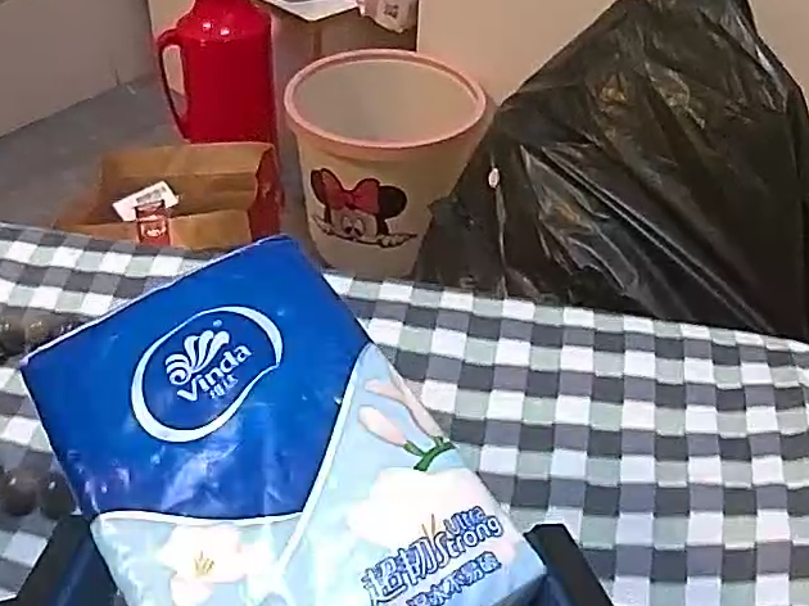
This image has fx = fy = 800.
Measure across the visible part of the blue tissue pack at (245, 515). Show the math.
Physical size ≈ 5.0 cm
Edge pixels: (117, 584), (429, 417)
Size in the image = sqrt((429 - 117)^2 + (584 - 417)^2) = 354 px
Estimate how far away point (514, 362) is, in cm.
23.9
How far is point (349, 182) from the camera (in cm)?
88.7
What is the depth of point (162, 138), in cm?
127.2
